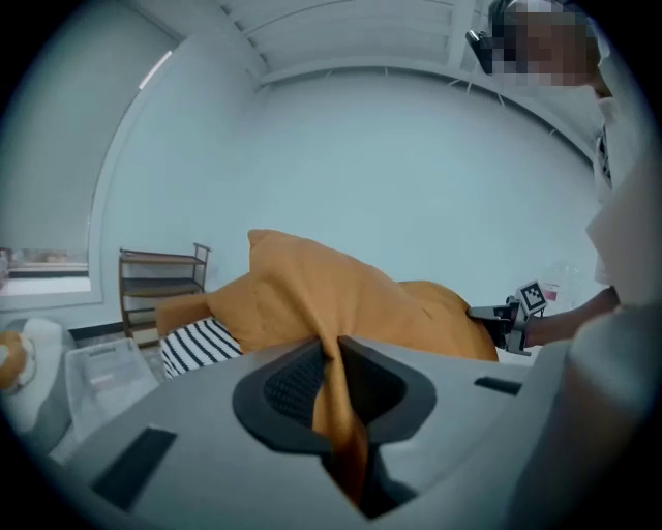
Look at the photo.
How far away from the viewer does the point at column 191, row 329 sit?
66.9 centimetres

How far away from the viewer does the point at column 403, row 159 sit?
85.3 centimetres

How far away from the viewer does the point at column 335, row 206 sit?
97.5 centimetres

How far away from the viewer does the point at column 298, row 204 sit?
105.2 centimetres

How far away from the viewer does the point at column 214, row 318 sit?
85.8 centimetres

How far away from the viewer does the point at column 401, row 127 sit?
85.0 centimetres

